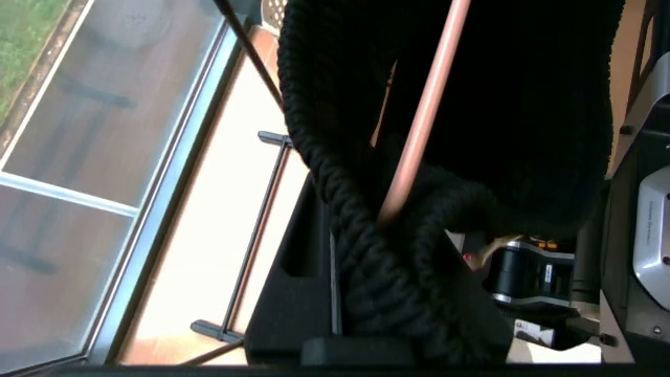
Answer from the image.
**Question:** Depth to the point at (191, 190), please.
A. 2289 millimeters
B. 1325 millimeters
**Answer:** B

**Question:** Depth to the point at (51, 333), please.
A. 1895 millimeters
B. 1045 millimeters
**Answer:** B

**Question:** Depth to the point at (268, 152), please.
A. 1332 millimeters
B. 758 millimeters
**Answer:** A

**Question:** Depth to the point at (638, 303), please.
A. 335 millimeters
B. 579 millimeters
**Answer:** A

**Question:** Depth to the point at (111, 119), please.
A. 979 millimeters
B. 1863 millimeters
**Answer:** A

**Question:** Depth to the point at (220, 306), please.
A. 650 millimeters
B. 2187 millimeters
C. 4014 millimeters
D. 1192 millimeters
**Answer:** D

